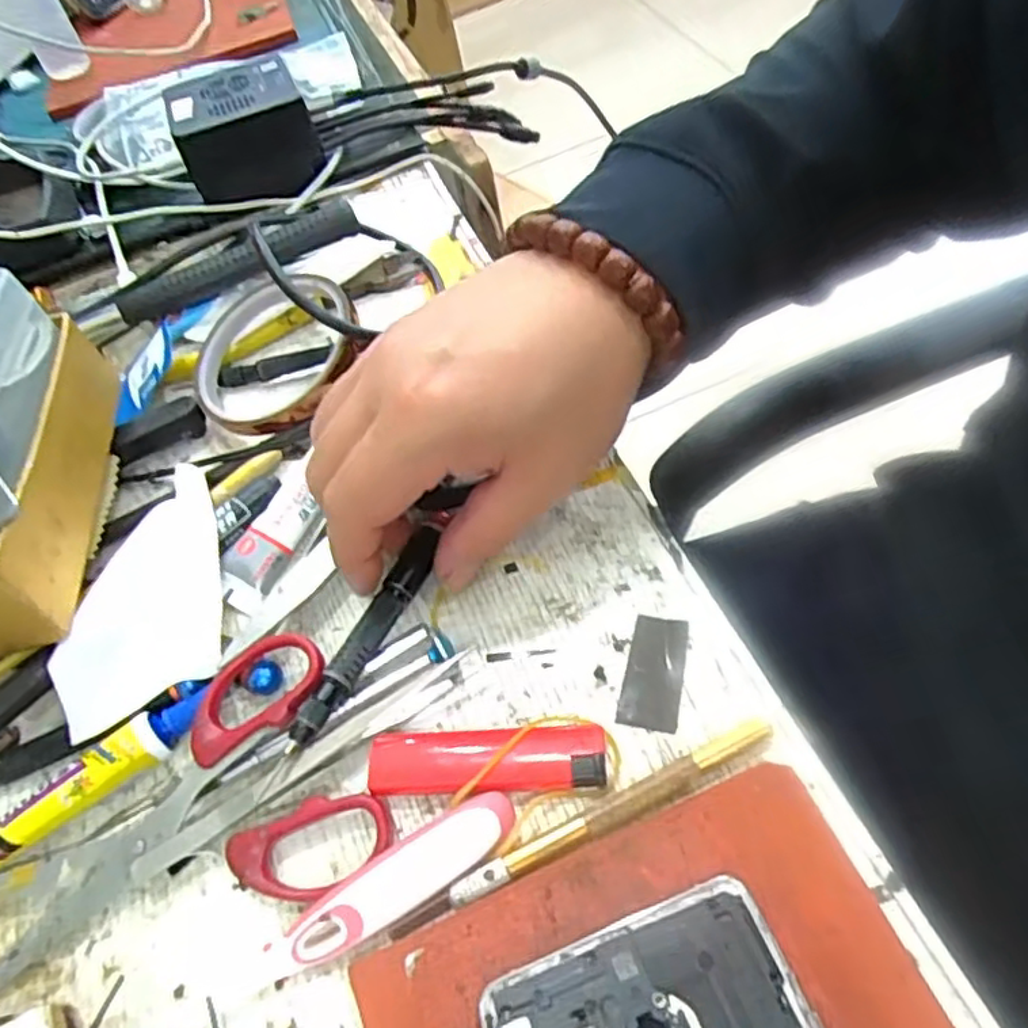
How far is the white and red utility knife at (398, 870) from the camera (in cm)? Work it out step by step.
Edge pixels: (289, 956), (512, 803)
Real size across the line of sight ≈ 8.4 cm
Apparent size = √((512 - 289)² + (956 - 803)²) = 270 px
Focal length ≈ 760 px
Depth = focal length × real size / apparent size = 760 × 8.4 / 270 = 23.6 cm
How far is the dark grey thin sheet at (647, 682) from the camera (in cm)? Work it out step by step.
Edge pixels: (662, 618), (645, 730)
Real size across the line of sight ≈ 4.1 cm
Apparent size = √((662 - 645)² + (730 - 618)²) = 113 px
Depth = focal length × real size / apparent size = 760 × 4.1 / 113 = 27.6 cm
